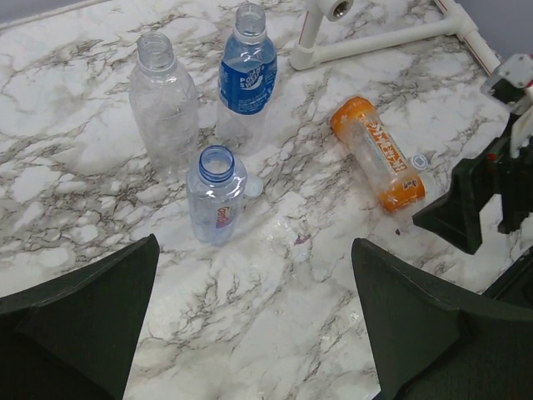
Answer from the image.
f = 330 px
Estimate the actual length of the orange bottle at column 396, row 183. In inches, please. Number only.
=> 6.8
